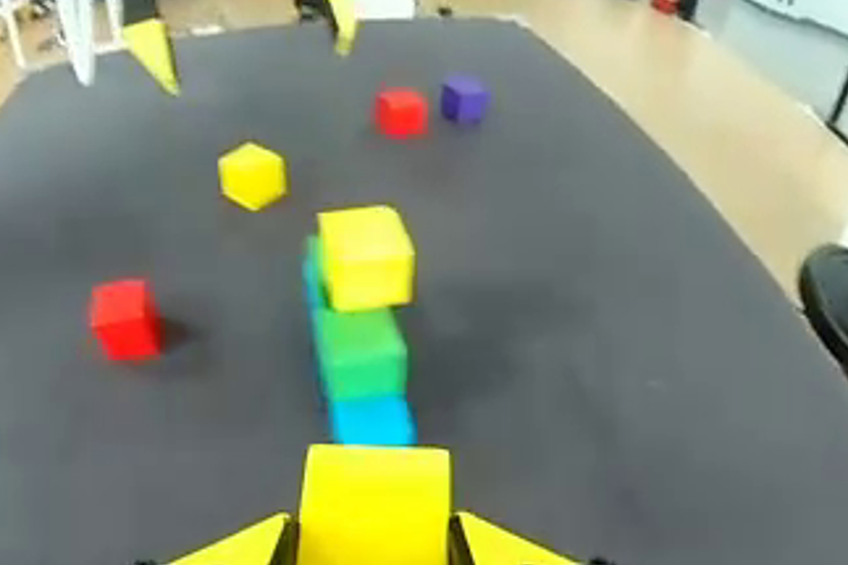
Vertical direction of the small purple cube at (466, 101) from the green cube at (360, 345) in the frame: up
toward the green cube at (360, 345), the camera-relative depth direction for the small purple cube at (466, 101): closer
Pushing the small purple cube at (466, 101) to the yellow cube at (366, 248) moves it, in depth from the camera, closer
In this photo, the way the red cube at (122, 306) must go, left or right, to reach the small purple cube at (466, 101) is right.
